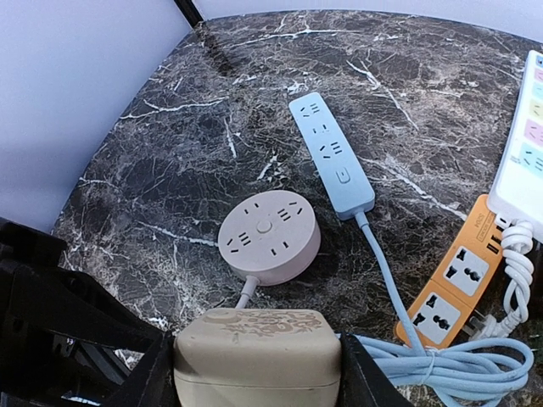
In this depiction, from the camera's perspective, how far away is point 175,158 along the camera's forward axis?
0.439 metres

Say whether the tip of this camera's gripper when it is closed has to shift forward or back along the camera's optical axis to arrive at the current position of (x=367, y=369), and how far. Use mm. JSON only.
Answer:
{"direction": "back", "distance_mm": 22}

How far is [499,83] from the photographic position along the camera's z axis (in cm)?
28.8

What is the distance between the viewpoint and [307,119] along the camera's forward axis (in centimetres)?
34.0

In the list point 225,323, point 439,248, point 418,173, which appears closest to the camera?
point 225,323

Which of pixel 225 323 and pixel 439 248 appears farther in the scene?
pixel 439 248

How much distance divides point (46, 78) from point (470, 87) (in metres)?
0.740

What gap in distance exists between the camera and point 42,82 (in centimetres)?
43.4

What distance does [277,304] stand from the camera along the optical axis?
28.5cm

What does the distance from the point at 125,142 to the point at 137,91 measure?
6.45 inches

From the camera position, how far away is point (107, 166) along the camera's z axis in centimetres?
51.1

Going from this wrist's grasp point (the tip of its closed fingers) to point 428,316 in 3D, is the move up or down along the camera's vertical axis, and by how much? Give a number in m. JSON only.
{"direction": "down", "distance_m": 0.041}

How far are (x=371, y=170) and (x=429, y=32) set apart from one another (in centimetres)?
29.7

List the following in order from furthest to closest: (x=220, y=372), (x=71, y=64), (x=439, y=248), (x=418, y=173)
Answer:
(x=71, y=64) > (x=418, y=173) > (x=439, y=248) > (x=220, y=372)

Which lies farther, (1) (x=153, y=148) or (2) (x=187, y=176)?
(1) (x=153, y=148)

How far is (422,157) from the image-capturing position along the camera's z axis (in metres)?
0.293

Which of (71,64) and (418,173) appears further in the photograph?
(71,64)

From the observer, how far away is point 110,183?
18.94 inches

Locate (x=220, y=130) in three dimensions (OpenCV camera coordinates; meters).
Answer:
(-0.066, -0.113, 0.428)

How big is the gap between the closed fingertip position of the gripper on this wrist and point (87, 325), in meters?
0.070

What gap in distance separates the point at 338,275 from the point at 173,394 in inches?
8.71

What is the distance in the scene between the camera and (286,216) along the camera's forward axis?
0.271 meters

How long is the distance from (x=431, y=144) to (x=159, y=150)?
1.343ft

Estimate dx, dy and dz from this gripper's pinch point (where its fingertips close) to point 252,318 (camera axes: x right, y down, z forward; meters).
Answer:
(-0.005, -0.007, 0.015)

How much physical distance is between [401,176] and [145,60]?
653 millimetres

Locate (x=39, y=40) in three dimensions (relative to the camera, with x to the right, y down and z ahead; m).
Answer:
(-0.447, -0.327, 0.394)

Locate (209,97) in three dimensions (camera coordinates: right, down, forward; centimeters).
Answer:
(-9.5, -18.8, 47.9)
